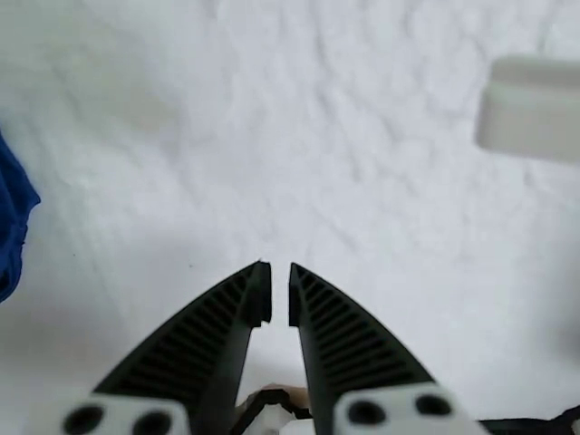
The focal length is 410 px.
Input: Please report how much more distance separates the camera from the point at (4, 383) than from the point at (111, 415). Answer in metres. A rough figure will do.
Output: 0.18m
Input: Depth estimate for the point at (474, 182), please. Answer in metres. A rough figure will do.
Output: 0.18m
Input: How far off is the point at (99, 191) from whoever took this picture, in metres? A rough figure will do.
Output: 0.18m
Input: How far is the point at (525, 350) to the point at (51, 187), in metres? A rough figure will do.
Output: 0.26m
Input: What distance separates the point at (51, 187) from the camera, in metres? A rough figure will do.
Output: 0.17m
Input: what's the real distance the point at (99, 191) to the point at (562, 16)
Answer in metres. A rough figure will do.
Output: 0.19m
